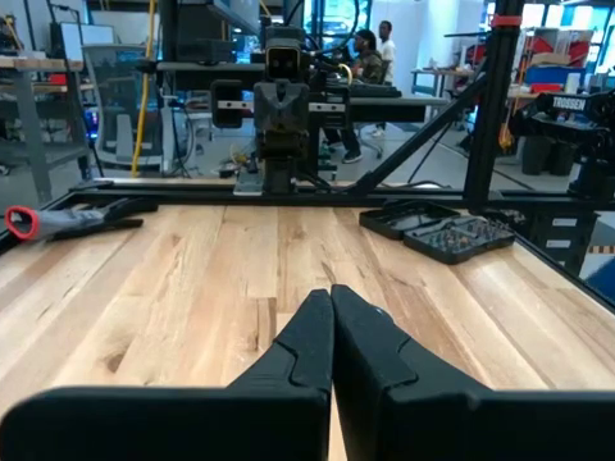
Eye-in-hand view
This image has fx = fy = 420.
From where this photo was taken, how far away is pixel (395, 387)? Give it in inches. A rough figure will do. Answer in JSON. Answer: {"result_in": 2}
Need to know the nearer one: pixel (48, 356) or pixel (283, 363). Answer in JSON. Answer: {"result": "pixel (283, 363)"}
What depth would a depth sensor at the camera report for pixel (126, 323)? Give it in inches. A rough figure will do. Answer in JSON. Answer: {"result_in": 16}
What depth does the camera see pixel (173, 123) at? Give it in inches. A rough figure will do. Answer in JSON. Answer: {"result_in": 95}
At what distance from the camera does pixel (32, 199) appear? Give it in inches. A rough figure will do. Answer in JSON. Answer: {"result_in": 128}
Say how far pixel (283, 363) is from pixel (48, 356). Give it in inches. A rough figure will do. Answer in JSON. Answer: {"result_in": 15}
